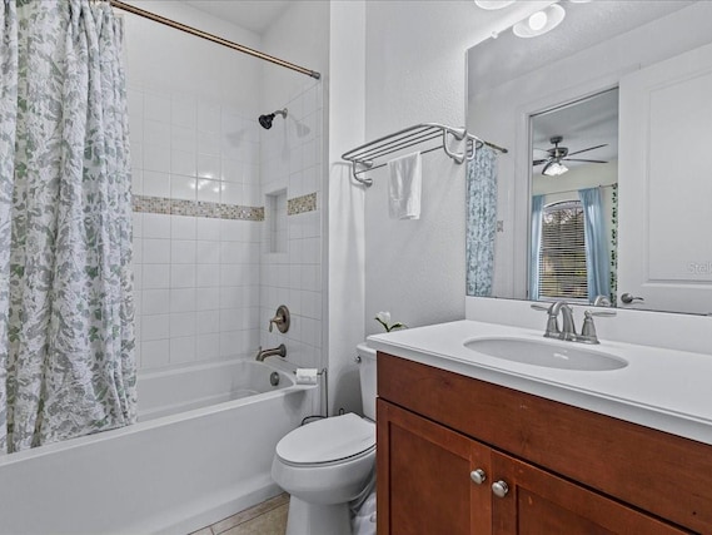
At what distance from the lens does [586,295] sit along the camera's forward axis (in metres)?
1.13

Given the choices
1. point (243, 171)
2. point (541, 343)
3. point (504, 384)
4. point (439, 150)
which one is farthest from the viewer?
point (243, 171)

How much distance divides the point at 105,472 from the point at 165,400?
2.98 feet

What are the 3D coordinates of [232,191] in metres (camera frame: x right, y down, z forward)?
(-0.89, -0.55, 2.57)

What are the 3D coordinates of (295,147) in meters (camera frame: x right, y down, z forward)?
(-0.39, -0.77, 2.30)

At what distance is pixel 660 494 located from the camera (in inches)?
22.4

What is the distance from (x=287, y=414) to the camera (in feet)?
5.83

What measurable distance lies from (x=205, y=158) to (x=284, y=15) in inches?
43.4

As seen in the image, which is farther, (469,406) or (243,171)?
(243,171)

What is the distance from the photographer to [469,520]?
824 millimetres

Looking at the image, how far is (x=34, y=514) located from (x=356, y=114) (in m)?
2.17

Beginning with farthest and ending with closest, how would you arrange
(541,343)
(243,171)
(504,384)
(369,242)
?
(243,171) → (369,242) → (541,343) → (504,384)

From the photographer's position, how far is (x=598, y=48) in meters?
1.13

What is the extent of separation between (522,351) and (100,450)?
1.51 metres

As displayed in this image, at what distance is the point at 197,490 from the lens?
1503mm

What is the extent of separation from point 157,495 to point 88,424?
39 cm

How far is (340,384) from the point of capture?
1969 mm

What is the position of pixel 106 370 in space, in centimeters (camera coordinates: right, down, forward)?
(-97, 40, 138)

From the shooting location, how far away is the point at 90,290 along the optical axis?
139cm

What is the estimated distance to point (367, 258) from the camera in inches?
79.9

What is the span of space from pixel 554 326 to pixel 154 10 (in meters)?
2.85

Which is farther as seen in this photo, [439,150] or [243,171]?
[243,171]

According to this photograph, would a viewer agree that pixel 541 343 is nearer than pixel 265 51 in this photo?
Yes
